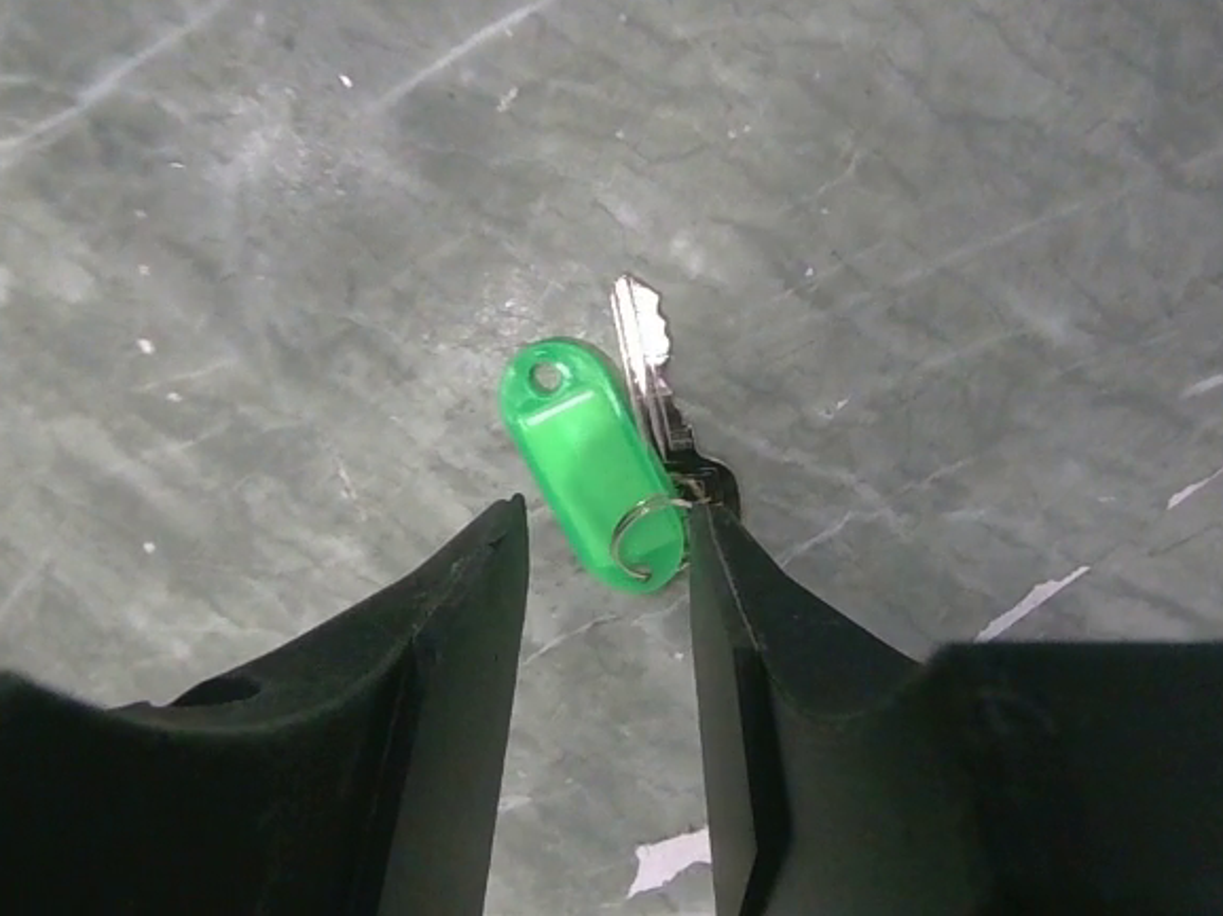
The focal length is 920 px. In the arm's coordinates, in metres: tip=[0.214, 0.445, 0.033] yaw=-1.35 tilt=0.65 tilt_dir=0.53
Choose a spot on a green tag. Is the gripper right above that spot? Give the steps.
Green tag: pixel (589, 455)
Going straight down, the gripper lands at: (632, 488)
Error right in the image ≈ -0.008 m
Error up in the image ≈ 0.006 m
Image right, in the arm's axes = (cos(yaw), sin(yaw)) = (cos(-1.35), sin(-1.35)) = (0.219, -0.976)
Image up, in the arm's axes = (-sin(yaw), cos(yaw)) = (0.976, 0.219)
Move = error right × image right + error up × image up = -0.008 × (0.219, -0.976) + 0.006 × (0.976, 0.219) = (0.004, 0.009) m
Goal = tip + move = (0.214, 0.445) + (0.004, 0.009) = (0.218, 0.454) m
Length of the move = √(0.004² + 0.009²) = 0.010 m
Lined up (within 0.02 m)? 0.010 < 0.02, so yes
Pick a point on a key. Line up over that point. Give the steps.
Key: pixel (642, 345)
Going straight down, the gripper lands at: (632, 488)
Error right in the image ≈ 0.001 m
Error up in the image ≈ 0.025 m
Image right, in the arm's axes = (cos(yaw), sin(yaw)) = (cos(-1.35), sin(-1.35)) = (0.219, -0.976)
Image up, in the arm's axes = (-sin(yaw), cos(yaw)) = (0.976, 0.219)
Move = error right × image right + error up × image up = 0.001 × (0.219, -0.976) + 0.025 × (0.976, 0.219) = (0.025, 0.004) m
Goal = tip + move = (0.214, 0.445) + (0.025, 0.004) = (0.239, 0.449) m
Length of the move = √(0.025² + 0.004²) = 0.025 m
Lined up before moving (within 0.02 m)? 0.025 ≥ 0.02, so no
